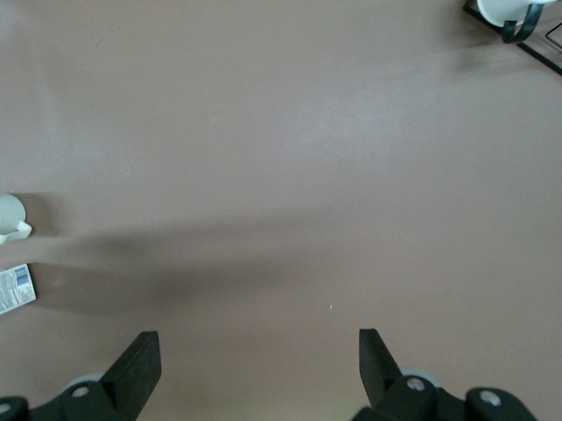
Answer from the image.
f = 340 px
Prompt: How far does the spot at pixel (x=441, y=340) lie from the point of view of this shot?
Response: 62.0 cm.

